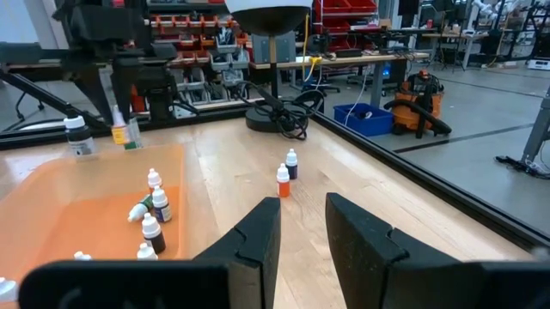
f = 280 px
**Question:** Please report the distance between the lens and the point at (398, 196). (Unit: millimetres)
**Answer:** 387 mm.

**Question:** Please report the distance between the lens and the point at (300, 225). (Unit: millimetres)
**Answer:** 338 mm.

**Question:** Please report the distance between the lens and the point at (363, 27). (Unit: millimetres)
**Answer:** 3410 mm.

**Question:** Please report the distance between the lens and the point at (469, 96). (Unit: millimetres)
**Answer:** 3833 mm.

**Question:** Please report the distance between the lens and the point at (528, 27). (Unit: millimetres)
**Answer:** 4586 mm.

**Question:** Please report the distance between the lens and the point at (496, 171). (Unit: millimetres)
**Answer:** 2005 mm.

